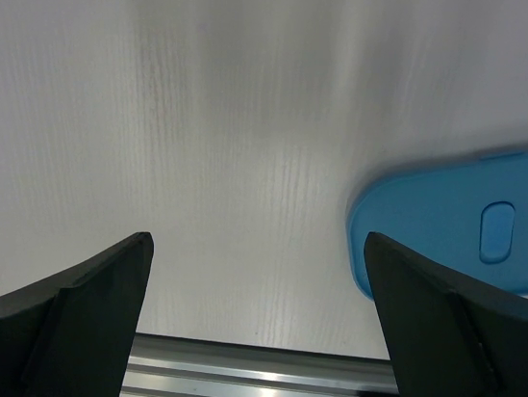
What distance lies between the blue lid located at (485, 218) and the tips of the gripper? 6.5 in.
